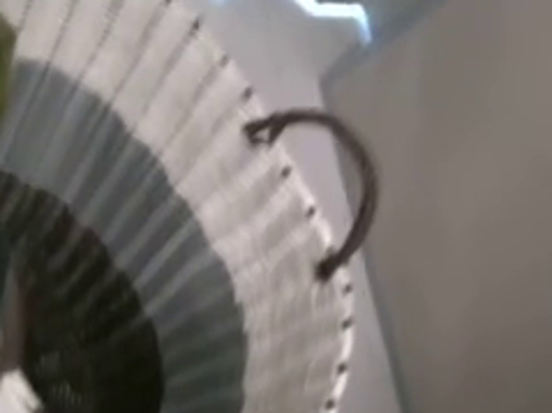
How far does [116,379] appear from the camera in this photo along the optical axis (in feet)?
2.760

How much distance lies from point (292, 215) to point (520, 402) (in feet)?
2.065

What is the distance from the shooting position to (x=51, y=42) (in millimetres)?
688

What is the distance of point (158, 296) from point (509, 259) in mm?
582

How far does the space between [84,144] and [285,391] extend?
338 millimetres

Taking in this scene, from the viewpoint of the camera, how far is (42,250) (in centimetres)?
85.6

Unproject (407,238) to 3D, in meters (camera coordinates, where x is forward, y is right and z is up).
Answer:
(1.277, 0.220, -0.056)

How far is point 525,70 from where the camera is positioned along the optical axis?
1.168 m

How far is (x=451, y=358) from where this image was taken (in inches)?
46.15

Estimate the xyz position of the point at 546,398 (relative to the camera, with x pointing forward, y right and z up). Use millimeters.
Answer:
(1055, 379, -271)

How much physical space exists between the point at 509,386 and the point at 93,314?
2.026ft

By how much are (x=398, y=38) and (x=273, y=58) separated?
0.810 ft

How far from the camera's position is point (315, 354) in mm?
591

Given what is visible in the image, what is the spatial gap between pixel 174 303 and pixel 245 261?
12.8 cm

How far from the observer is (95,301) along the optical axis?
861mm

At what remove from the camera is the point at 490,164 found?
46.63 inches

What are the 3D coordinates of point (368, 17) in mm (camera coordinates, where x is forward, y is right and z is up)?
(1615, 191, 394)

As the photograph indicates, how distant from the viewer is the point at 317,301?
2.003ft
